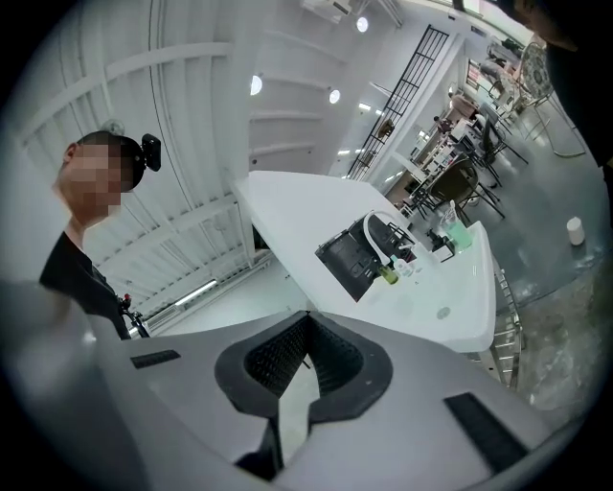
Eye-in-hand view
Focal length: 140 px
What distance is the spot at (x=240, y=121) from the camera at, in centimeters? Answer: 111.4 centimeters.
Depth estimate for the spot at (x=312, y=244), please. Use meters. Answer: Around 2.045 meters.
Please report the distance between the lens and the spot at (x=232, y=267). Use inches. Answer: I'd say 150.7 inches.
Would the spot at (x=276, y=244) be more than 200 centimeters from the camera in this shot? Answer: no
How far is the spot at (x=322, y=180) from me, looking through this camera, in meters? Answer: Close to 3.490 meters.
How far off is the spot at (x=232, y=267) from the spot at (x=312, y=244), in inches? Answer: Around 116.0 inches.
